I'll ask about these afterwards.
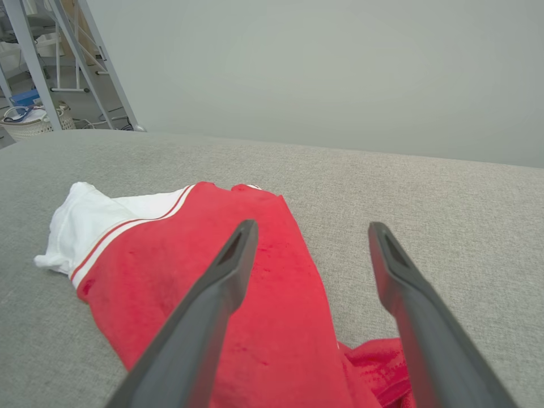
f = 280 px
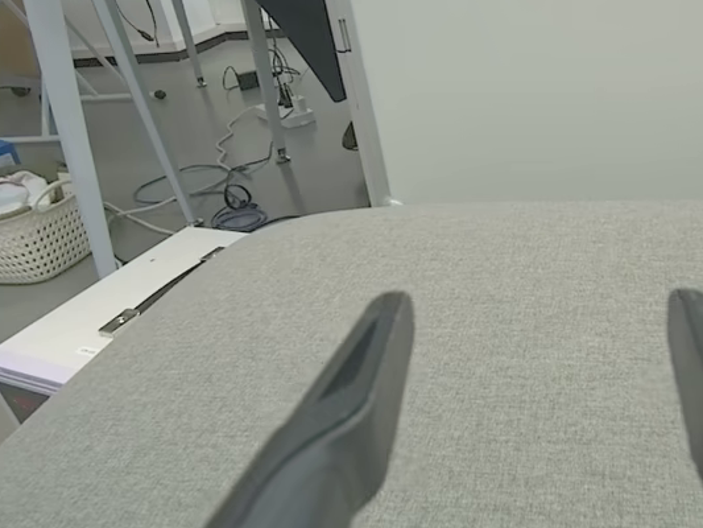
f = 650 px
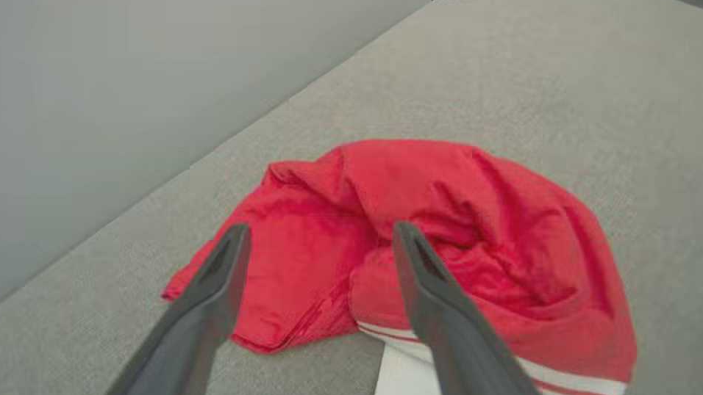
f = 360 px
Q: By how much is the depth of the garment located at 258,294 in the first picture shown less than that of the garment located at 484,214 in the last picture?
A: 1.6 inches
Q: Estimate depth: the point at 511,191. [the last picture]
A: About 9.2 inches
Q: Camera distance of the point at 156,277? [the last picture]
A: About 10.3 inches
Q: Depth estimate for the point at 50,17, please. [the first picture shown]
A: About 82.7 inches
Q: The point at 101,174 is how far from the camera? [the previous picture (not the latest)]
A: About 76.0 inches
